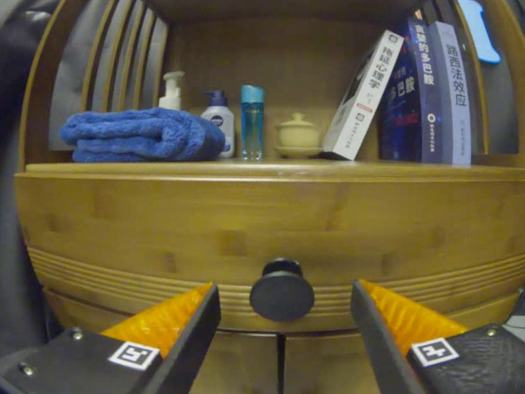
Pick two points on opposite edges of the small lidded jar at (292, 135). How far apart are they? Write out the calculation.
Actual size ≈ 7.2 cm
Opposite edges: (276, 135), (320, 135)
Size in pixels = 320 - 276 = 44 px
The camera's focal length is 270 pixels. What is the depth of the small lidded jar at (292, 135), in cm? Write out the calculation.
Depth = focal length · actual size / size in pixels = 270 · 7.2 / 44 = 44.2 cm
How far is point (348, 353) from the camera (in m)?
0.187
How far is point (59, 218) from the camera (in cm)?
17.3
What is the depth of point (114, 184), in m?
0.172
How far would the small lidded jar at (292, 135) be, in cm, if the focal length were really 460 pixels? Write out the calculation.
Depth = focal length · actual size / size in pixels = 460 · 7.2 / 44 = 75.3 cm
